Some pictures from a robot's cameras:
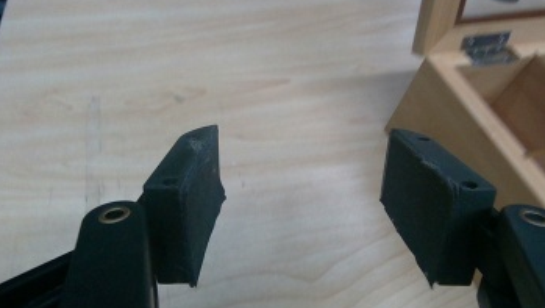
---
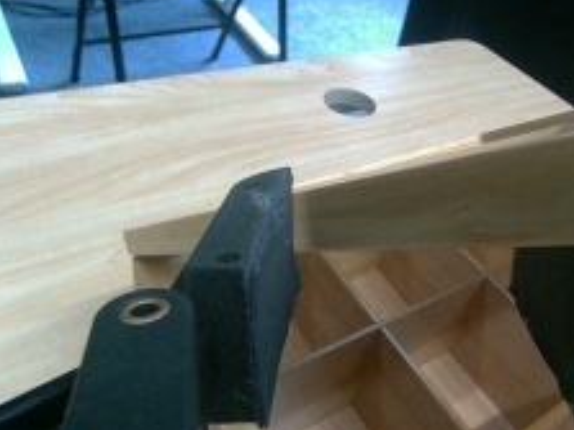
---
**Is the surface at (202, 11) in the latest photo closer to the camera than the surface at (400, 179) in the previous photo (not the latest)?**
No

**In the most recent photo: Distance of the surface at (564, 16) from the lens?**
1363 millimetres

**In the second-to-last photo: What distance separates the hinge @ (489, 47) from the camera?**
218 millimetres

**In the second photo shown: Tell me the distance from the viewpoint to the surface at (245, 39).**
1814 millimetres

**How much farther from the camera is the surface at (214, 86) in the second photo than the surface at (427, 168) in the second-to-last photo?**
427 millimetres

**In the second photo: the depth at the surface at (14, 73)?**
1483 millimetres

